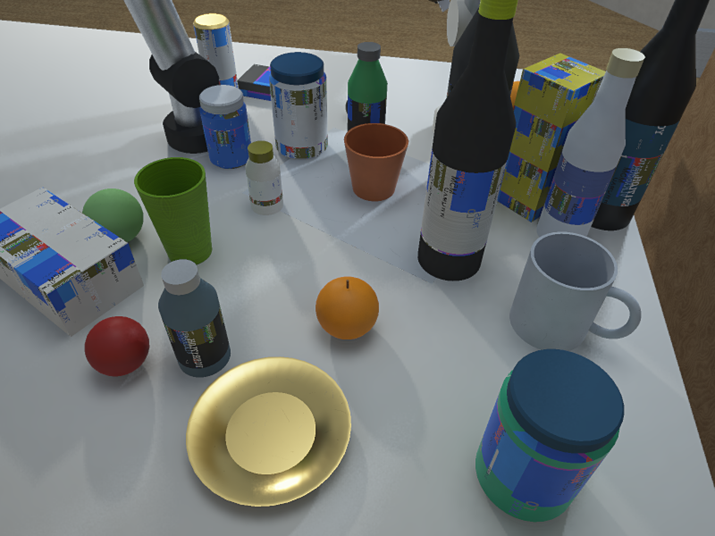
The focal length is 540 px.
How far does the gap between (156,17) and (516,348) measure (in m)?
0.577

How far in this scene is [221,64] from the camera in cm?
84.3

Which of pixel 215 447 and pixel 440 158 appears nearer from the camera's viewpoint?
pixel 215 447

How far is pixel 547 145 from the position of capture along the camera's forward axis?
0.631 meters

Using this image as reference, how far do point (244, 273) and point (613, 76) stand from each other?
0.439m

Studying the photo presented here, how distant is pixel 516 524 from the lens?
435mm

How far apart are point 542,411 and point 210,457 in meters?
0.273

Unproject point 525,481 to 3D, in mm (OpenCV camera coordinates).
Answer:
(121, 154, 393)

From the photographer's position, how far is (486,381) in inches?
20.88

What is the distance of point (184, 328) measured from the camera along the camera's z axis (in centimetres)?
47.4

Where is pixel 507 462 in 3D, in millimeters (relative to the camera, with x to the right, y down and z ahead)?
(109, 142, 397)

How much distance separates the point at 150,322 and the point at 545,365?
40.0 cm

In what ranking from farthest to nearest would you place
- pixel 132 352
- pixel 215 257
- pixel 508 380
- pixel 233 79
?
1. pixel 233 79
2. pixel 215 257
3. pixel 132 352
4. pixel 508 380

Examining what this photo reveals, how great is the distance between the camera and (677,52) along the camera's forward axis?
549 millimetres

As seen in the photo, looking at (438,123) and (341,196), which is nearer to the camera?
(438,123)

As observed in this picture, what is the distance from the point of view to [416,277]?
0.630m

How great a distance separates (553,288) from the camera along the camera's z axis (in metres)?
0.502

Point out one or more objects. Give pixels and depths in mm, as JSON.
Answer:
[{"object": "jar", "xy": [225, 126], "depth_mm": 721}, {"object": "ball", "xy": [115, 212], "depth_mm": 614}, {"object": "bottle", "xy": [193, 320], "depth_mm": 470}, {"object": "box", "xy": [544, 128], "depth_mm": 623}]
